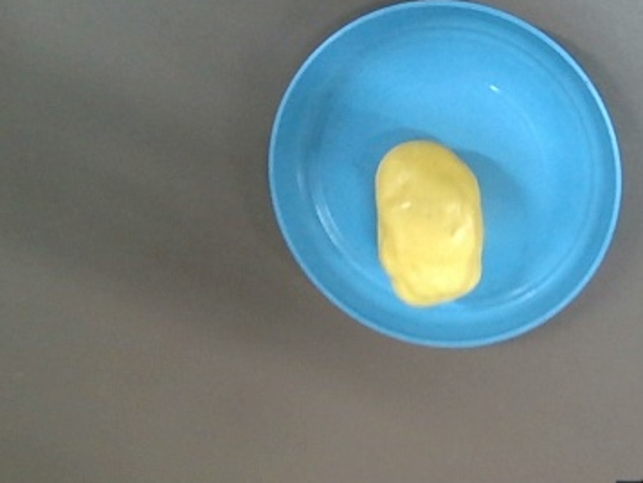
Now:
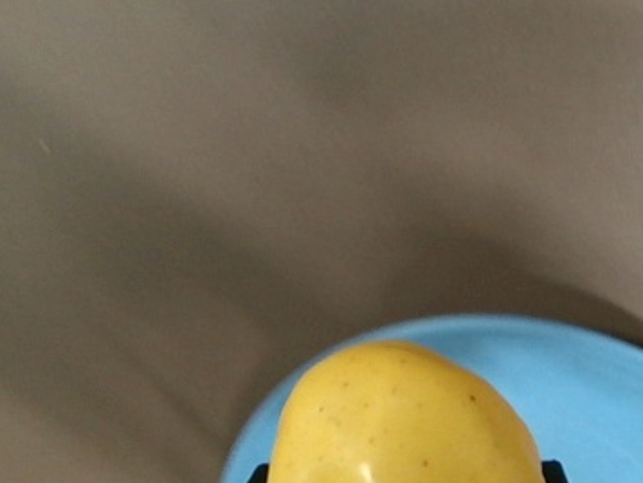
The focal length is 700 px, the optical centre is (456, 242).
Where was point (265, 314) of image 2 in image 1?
[274, 62]
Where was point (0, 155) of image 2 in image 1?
[94, 6]
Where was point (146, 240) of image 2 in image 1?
[194, 35]
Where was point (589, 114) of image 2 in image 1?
out of view
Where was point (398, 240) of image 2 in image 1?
out of view
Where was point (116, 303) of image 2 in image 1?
[183, 83]
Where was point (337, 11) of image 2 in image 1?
out of view
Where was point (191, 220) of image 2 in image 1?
[219, 14]
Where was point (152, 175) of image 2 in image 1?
out of view
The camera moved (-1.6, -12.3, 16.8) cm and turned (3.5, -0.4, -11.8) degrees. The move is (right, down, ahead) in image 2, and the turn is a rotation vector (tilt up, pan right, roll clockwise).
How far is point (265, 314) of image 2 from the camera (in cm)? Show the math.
Match in image 1: (274, 62)
Lens distortion: small
Corrected for the turn = (274, 62) rotated by (-3.5, 0.4, 11.8) degrees = (317, 75)
Disparity in y = 75 - 314 = -239 px
Pixels from centre = 75 - 242 = -167 px
Depth = (focal length * move down - pixels from centre * move ahead) / disparity = (700 * (-12.3) - (-167) * 16.8) / (-239) = (-8610 - (-2805.6)) / (-239) = -5804.4 / (-239) = 24.3 cm
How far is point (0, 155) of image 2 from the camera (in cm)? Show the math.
Match in image 1: (94, 6)
Lens distortion: small
Corrected for the turn = (94, 6) rotated by (-3.5, 0.4, 11.8) degrees = (158, -13)
Disparity in y = -13 - 155 = -168 px
Pixels from centre = -13 - 242 = -255 px
Depth = (focal length * move down - pixels from centre * move ahead) / disparity = (700 * (-12.3) - (-255) * 16.8) / (-168) = (-8610 - (-4284)) / (-168) = -4326 / (-168) = 25.8 cm
